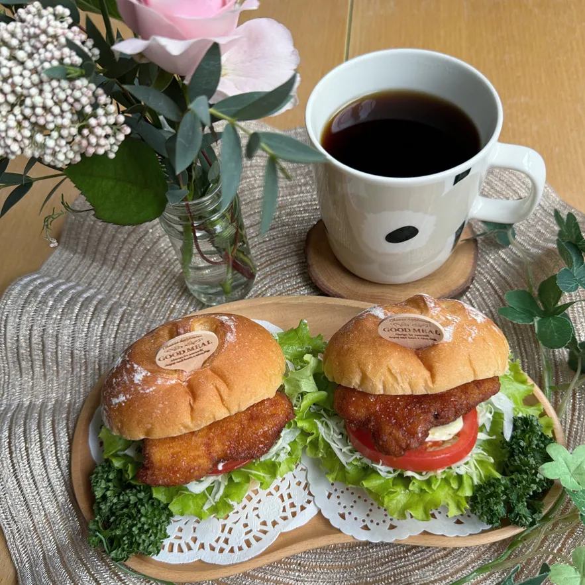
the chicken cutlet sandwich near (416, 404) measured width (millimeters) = 100
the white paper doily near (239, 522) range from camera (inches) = 16
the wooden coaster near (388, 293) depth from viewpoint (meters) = 0.48
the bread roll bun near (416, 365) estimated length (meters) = 0.09
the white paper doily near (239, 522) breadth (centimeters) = 12
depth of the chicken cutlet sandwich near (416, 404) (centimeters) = 41
